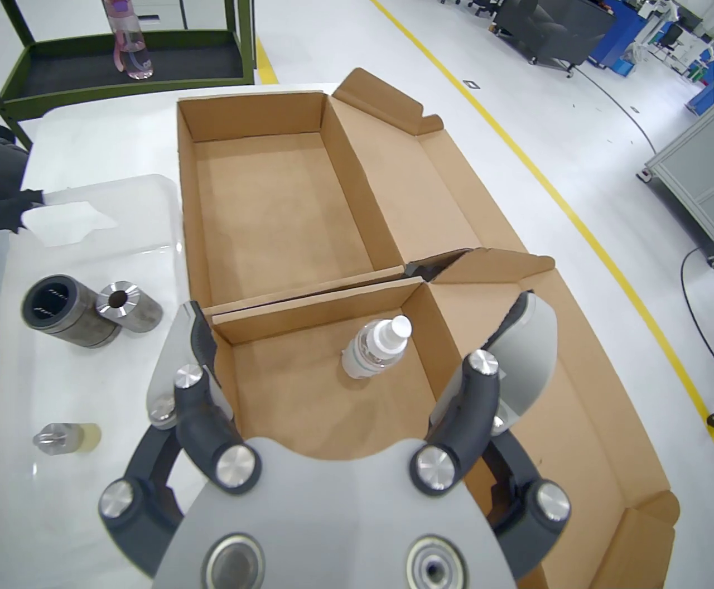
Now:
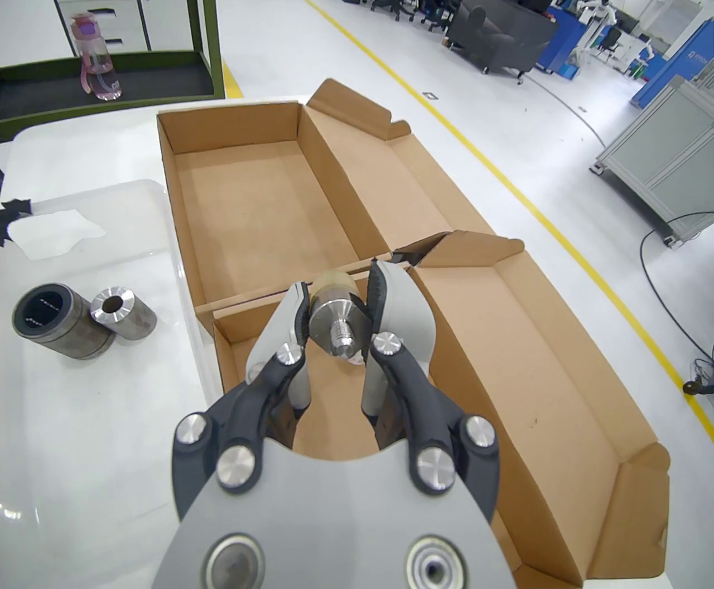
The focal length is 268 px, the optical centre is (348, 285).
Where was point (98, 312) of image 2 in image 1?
[103, 307]
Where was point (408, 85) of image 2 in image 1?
[448, 71]
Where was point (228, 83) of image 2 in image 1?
[261, 64]
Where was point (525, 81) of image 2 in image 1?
[575, 74]
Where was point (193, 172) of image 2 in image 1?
[211, 162]
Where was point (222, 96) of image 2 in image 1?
[250, 79]
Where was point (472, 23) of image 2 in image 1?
[523, 9]
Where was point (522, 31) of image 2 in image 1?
[576, 21]
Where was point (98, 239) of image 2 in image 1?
[111, 229]
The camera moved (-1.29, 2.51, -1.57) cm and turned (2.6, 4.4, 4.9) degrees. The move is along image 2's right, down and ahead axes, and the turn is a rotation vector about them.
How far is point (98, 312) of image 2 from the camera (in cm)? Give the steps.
Same point in image 1: (103, 307)
Lens distortion: too large to triangulate
Estimated depth ≈ 23.5 cm
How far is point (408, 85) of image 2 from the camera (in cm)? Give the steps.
Same point in image 1: (448, 71)
Lens distortion: too large to triangulate
Estimated depth ≈ 212.4 cm
